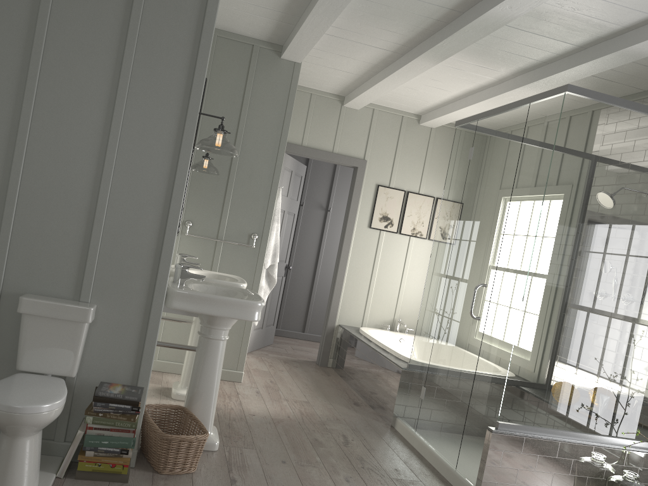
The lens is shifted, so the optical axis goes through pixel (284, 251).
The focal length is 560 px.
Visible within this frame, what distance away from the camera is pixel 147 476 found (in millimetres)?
2728

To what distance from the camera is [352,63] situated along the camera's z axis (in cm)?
465

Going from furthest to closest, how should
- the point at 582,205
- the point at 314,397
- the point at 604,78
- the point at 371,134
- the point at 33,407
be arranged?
the point at 371,134 > the point at 314,397 > the point at 604,78 > the point at 582,205 > the point at 33,407

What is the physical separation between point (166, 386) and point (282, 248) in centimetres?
244

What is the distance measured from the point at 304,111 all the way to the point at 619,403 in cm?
377

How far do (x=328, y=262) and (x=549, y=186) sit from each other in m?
4.26

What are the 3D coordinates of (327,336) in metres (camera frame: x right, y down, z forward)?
(0.44, 0.88, 5.84)

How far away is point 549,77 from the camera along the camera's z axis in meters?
3.84

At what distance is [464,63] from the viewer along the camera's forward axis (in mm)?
4157

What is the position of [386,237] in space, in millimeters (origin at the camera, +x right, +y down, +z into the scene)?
(1079, -149, 5908)

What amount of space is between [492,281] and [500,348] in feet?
1.38

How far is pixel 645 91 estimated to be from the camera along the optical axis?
4.01 meters

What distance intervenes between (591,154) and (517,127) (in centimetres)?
47

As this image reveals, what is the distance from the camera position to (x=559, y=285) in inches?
121

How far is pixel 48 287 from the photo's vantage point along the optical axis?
8.74 ft

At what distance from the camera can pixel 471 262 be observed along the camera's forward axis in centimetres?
363

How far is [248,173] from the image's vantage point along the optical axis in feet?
15.0

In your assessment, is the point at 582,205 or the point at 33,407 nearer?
the point at 33,407

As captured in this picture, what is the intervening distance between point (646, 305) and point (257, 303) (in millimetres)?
2214

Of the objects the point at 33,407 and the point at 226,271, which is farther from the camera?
the point at 226,271

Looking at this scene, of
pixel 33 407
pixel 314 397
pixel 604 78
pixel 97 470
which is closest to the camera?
pixel 33 407

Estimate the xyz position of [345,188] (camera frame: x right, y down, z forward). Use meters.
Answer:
(0.78, -0.80, 7.14)

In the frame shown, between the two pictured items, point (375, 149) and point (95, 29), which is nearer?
point (95, 29)
